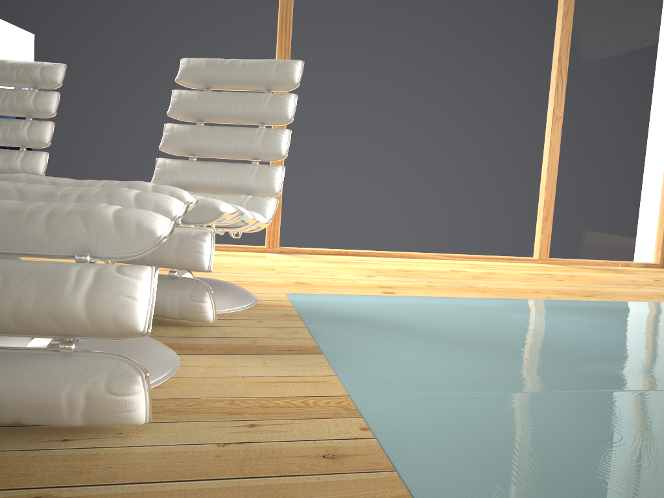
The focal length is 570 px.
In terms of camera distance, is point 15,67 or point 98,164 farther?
point 98,164

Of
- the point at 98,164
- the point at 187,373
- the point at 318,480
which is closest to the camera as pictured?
the point at 318,480

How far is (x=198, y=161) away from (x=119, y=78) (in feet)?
4.36

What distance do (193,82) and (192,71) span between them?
50 millimetres

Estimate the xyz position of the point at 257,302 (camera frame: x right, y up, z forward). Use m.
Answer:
(-0.28, -0.26, 2.15)

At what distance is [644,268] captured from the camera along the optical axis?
13.5 ft

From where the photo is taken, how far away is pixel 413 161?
3736mm

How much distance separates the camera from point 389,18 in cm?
361

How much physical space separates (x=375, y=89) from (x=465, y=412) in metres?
2.74

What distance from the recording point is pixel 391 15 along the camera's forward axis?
3.61 metres

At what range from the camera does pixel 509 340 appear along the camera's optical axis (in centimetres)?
185

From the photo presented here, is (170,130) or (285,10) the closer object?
(170,130)

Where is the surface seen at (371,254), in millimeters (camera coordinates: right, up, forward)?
(254, -147, 3718)

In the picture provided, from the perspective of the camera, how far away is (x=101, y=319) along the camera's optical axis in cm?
95

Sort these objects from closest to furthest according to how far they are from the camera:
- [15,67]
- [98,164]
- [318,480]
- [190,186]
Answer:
[318,480]
[190,186]
[15,67]
[98,164]

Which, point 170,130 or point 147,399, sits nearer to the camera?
point 147,399

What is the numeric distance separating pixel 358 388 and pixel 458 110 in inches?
111

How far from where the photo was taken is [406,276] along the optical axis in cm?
301

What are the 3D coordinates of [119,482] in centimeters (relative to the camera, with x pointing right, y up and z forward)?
(-32, -38, 86)

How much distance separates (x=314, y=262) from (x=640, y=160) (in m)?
2.53

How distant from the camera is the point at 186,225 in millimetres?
2046

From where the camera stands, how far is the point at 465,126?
12.4 ft

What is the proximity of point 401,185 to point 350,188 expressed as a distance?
0.34 metres
